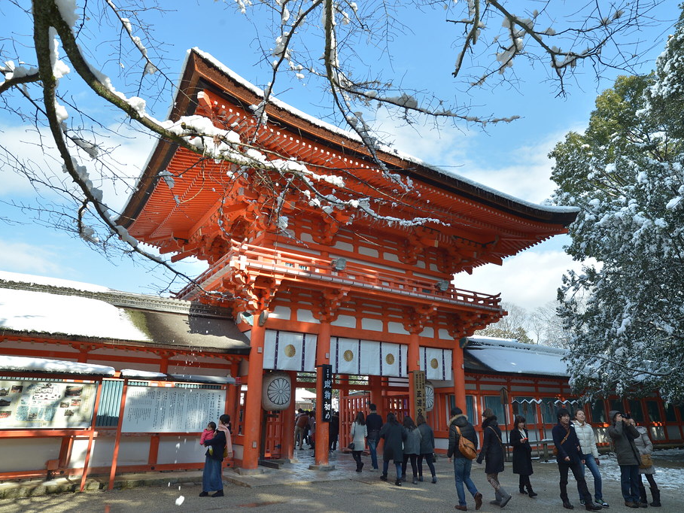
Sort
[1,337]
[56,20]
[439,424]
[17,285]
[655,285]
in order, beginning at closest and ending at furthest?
[56,20]
[1,337]
[17,285]
[655,285]
[439,424]

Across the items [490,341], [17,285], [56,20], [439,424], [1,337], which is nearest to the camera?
[56,20]

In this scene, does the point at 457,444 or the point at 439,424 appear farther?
the point at 439,424

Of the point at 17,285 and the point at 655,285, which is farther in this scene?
the point at 655,285

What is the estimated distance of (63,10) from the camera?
9.52 ft

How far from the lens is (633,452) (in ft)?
22.0

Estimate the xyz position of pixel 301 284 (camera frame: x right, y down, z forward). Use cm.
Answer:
(-102, 71, 1105)

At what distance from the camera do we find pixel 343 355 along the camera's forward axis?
11.9m

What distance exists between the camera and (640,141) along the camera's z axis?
1531 centimetres

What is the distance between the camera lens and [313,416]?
18083 millimetres

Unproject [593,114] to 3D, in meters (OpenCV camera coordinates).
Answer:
(10.72, -6.05, 18.73)

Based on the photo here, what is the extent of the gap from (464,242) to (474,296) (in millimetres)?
1832

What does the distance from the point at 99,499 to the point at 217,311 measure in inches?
206

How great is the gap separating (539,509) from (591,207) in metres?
10.1

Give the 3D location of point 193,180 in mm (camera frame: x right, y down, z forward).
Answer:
(-3440, -1747, 10187)

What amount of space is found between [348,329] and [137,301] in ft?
17.6

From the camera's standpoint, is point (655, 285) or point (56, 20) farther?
point (655, 285)

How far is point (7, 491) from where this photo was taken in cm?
674

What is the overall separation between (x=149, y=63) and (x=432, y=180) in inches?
346

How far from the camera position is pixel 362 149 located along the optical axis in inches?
415

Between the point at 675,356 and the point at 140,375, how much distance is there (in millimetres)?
13501

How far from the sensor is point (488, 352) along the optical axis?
55.7 ft

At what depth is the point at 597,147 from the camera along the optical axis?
17596mm
